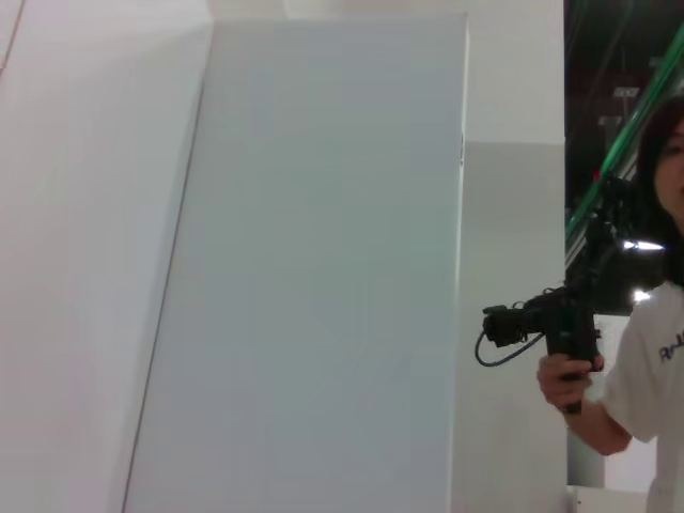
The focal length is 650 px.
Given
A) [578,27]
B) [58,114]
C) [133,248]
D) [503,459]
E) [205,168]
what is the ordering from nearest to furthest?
[58,114], [133,248], [205,168], [503,459], [578,27]

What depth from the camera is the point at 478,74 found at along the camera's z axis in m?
2.047

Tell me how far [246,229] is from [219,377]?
199mm

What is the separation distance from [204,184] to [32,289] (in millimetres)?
346

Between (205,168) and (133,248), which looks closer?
(133,248)

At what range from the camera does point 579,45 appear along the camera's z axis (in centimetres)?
382.1

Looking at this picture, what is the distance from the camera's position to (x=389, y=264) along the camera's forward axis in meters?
0.833

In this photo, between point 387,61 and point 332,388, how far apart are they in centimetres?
46.6

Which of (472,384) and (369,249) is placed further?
(472,384)

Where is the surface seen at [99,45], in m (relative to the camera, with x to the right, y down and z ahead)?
(-0.246, -0.225, 0.689)

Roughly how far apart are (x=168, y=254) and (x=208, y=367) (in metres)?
0.160

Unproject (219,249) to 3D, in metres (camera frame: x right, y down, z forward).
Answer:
(-0.154, -0.013, 0.865)

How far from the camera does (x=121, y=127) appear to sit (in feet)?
2.417

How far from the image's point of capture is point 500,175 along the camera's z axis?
193.1 centimetres

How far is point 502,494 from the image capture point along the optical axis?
5.578 feet

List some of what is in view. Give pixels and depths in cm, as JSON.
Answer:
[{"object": "person", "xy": [641, 363], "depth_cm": 102.2}, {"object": "pale wall panel", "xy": [321, 266], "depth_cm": 84.2}]

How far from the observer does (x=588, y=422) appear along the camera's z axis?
3.544 ft

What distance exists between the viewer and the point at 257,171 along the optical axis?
897mm
